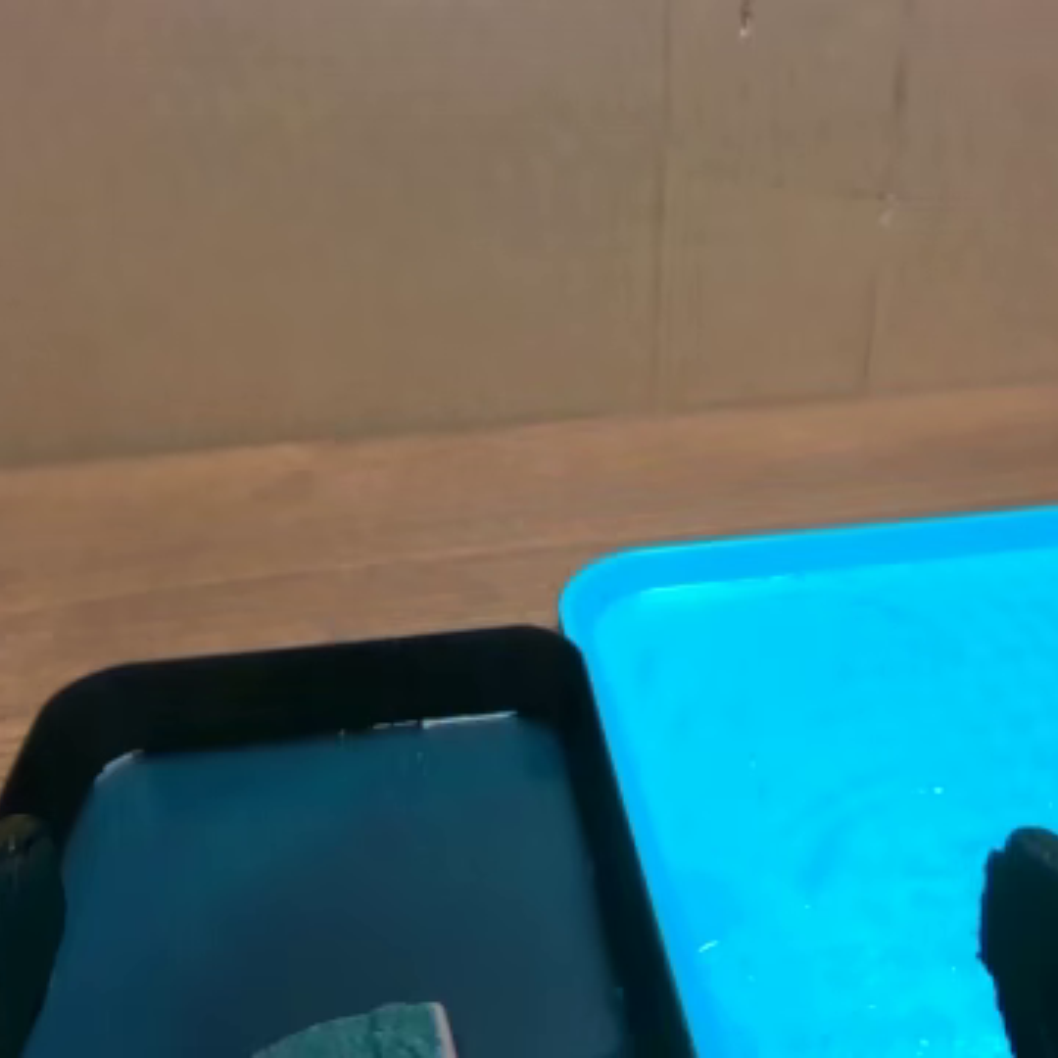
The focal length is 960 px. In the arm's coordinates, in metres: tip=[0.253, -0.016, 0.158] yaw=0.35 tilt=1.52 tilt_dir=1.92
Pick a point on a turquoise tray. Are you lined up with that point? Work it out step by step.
Turquoise tray: at (965, 739)
Spot straight below the gripper: below the picture
Error right in the picture: about 0.158 m
Error up in the picture: about 0.200 m
Picture right, in the arm's axes = (cos(yaw), sin(yaw)) = (cos(0.35), sin(0.35)) = (0.939, 0.343)
Picture up, in the arm's axes = (-sin(yaw), cos(yaw)) = (-0.343, 0.939)
Move = error right * picture right + error up * picture up = 0.158 * (0.939, 0.343) + 0.200 * (-0.343, 0.939) = (0.080, 0.242) m
Target = tip + move = (0.253, -0.016) + (0.080, 0.242) = (0.333, 0.226) m
Length of the move = sqrt(0.080^2 + 0.242^2) = 0.255 m
Lined up (within 0.02 m)? 0.255 >= 0.02, so no
